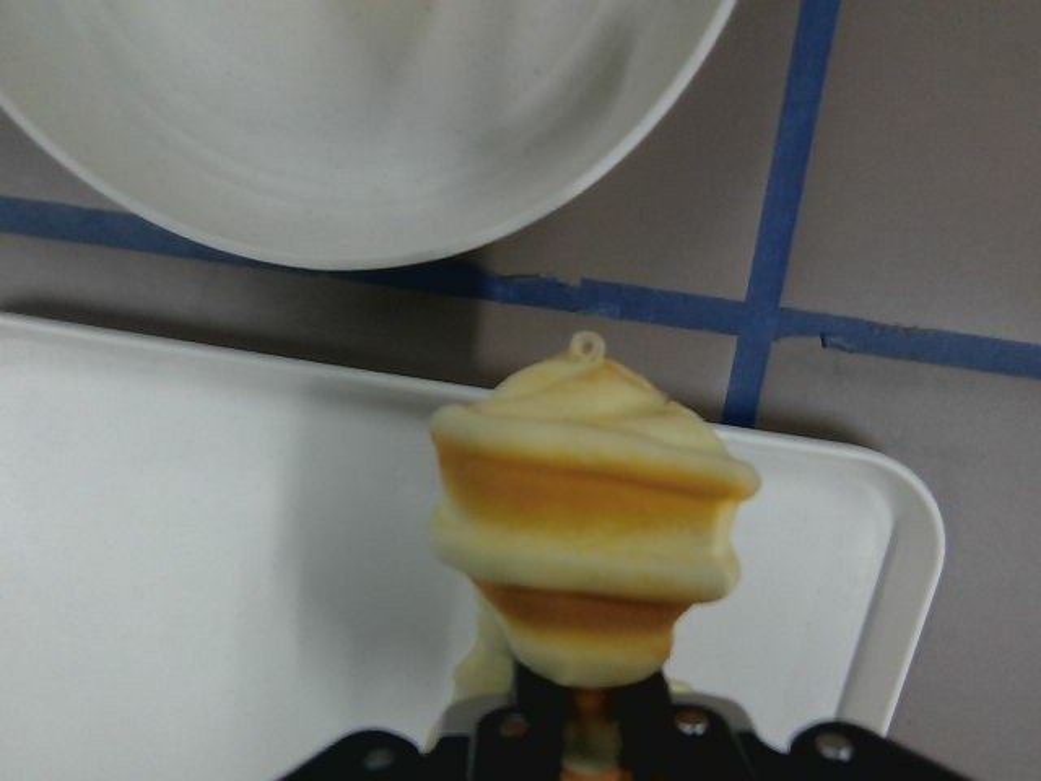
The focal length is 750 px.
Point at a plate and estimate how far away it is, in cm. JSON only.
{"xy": [316, 134], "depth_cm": 19.5}
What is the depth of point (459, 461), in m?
0.136
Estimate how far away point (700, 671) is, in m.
0.237
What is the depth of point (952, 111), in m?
0.197
